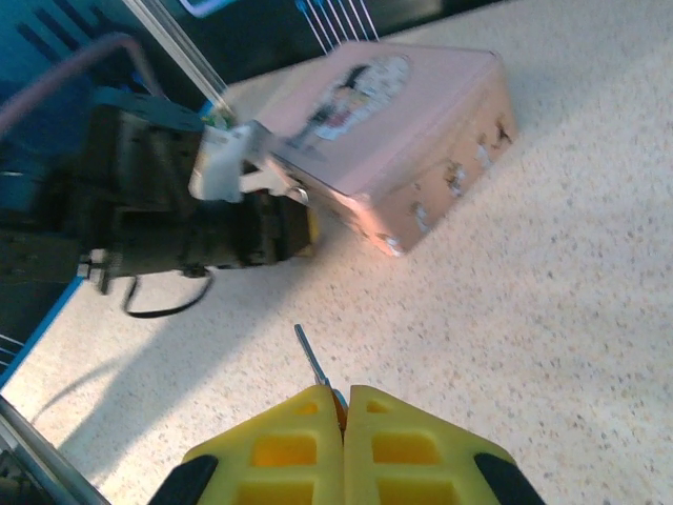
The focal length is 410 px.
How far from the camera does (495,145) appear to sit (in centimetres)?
37.3

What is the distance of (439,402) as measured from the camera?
28.5 cm

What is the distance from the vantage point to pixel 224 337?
0.43 meters

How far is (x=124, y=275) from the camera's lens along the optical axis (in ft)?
0.94

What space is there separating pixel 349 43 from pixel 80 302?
568 mm

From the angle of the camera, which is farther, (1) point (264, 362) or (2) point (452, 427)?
(1) point (264, 362)

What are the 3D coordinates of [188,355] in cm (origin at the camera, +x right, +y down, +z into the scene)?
(-16.3, 10.7, 44.8)

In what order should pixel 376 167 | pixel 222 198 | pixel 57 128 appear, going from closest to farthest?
pixel 376 167 < pixel 222 198 < pixel 57 128

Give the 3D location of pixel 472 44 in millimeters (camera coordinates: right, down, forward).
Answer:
(170, -268, 516)

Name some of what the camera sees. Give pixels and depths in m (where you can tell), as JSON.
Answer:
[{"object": "table", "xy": [547, 242], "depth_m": 0.312}, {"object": "key", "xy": [312, 363]}]

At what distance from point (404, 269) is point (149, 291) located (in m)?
0.38

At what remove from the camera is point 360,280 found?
0.39 m

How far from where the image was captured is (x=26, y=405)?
55.9cm

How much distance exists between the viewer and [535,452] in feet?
0.79

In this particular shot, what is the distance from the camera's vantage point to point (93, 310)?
2.034 feet

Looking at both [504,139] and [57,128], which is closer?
[504,139]

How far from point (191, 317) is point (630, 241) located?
17.09 inches

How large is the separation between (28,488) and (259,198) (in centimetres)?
40.4
